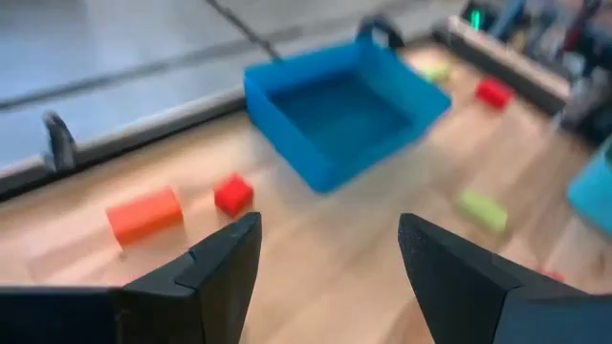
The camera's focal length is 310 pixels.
Tell me how much farther the gripper must advance to line up with the yellow-green block at [476, 204]. Use metres. Answer: 0.269 metres
Left of the end effector or right of it, where's the pink-red block at [234, 191]? Answer: left
Left or right of the gripper: the blue tray at [340, 103]? Answer: right
State the lateral offset of the yellow-green block at [476, 204] with respect to the gripper tips. Use metres. Answer: 0.209 metres to the right
